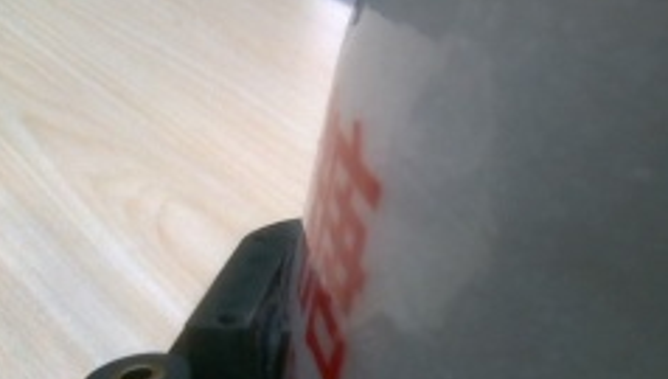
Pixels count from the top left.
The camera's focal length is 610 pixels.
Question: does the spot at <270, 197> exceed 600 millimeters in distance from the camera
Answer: Nope.

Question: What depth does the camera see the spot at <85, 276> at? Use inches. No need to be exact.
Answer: 9

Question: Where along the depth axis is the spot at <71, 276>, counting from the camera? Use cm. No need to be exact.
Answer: 22

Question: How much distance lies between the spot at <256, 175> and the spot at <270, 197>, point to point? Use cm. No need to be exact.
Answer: 2

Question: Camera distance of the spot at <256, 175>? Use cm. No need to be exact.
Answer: 31

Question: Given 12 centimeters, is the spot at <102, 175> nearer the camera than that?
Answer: Nope.

